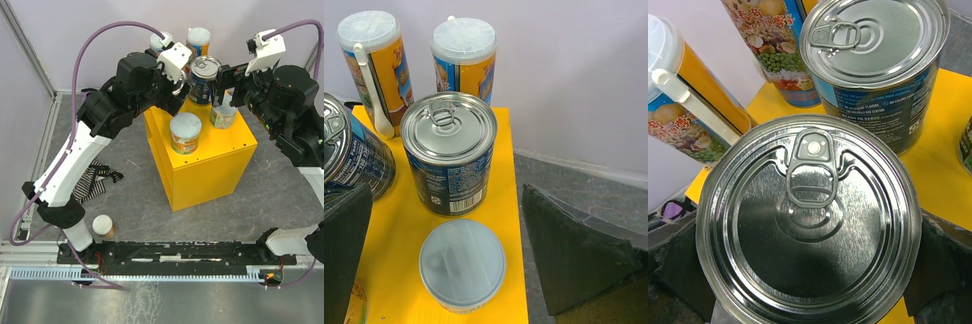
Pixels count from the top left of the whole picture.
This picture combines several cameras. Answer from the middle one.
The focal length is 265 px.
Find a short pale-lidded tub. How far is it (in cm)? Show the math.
Location: (463, 265)
Endpoints: (431, 232), (494, 295)
Size in pixels = sqrt((494 - 431)**2 + (295 - 232)**2) = 89 px
Physical size ~ 6.8 cm
Depth = focal length * physical size / size in pixels = 265 * 6.8 / 89 = 20.2 cm
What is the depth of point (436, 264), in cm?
20.6
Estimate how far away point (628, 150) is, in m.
0.643
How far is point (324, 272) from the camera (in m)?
0.093
